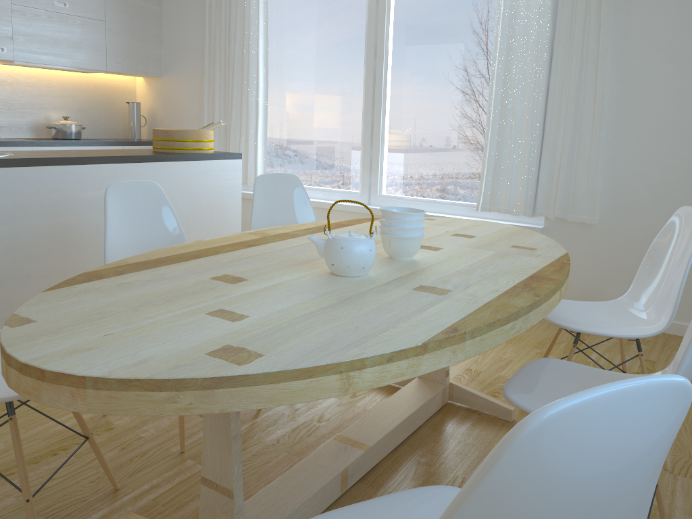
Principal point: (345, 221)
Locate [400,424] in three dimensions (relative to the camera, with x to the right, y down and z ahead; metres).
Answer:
(0.20, 0.73, 2.15)

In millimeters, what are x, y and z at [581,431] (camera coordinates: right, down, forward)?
(225, 200, 571)

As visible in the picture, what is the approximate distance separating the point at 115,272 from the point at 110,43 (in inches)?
166

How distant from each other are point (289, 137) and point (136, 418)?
3.14 meters

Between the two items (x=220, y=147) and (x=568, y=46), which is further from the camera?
(x=220, y=147)

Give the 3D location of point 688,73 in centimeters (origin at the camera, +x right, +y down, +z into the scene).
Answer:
(191, -83, 334)

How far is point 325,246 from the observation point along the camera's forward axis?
5.53ft

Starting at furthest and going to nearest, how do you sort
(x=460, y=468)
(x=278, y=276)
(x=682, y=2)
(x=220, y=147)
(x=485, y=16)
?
(x=220, y=147), (x=485, y=16), (x=682, y=2), (x=460, y=468), (x=278, y=276)

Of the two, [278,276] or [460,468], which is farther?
[460,468]

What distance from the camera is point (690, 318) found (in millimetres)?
3473

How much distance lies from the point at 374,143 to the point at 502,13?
1.31 metres

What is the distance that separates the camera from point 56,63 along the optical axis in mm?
4833

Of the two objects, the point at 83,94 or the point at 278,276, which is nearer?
the point at 278,276

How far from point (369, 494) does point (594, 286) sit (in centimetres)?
242

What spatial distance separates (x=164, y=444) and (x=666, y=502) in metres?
1.68

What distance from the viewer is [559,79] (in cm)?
366

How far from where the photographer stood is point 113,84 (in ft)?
18.8

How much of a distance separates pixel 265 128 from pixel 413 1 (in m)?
1.59

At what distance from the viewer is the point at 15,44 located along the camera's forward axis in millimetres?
4552

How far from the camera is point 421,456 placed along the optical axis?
6.93ft

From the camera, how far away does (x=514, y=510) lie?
58 centimetres

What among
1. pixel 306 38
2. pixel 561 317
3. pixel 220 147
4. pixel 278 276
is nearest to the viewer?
pixel 278 276

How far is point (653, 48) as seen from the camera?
3.43 m
